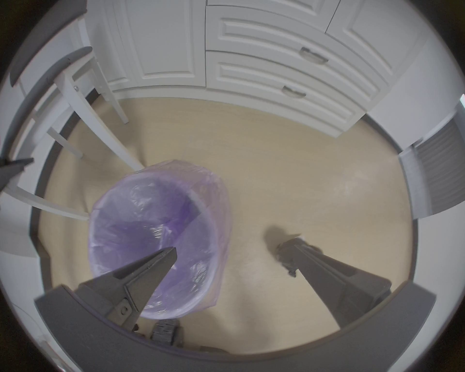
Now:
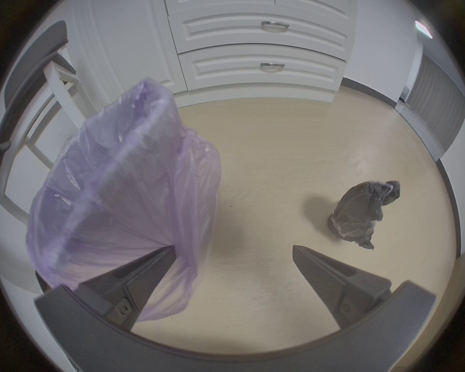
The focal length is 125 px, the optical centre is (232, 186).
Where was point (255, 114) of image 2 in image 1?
[260, 136]
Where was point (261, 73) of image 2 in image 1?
[282, 94]
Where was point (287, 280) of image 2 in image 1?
[240, 274]
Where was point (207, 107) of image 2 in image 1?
[220, 110]
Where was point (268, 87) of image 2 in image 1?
[283, 108]
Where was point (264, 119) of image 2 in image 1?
[266, 143]
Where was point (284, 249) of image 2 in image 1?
[243, 255]
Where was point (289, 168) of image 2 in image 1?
[268, 200]
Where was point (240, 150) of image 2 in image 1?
[236, 173]
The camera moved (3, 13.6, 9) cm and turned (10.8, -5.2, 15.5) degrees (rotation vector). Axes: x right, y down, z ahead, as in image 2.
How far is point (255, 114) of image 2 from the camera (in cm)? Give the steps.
In image 1: (260, 136)
Lens distortion: too large to triangulate
Depth by eye: about 46.7 cm
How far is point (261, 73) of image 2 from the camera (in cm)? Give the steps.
In image 1: (282, 94)
Lens distortion: too large to triangulate
Depth by eye: about 43.7 cm
